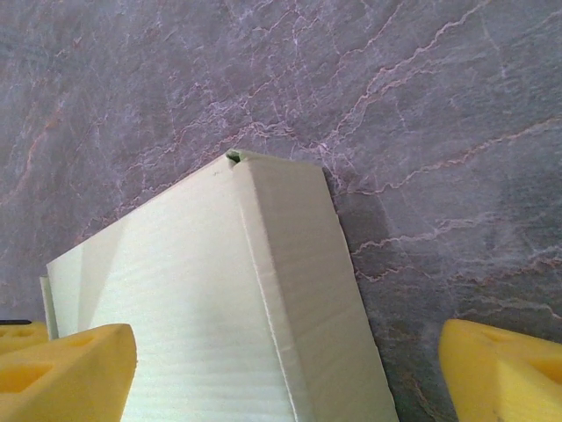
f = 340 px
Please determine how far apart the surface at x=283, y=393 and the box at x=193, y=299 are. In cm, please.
around 3.7 cm
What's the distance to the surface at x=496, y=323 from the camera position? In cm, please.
around 9.2 cm
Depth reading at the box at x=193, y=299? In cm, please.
around 10.1 cm
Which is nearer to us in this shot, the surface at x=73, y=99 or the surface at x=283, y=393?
the surface at x=283, y=393
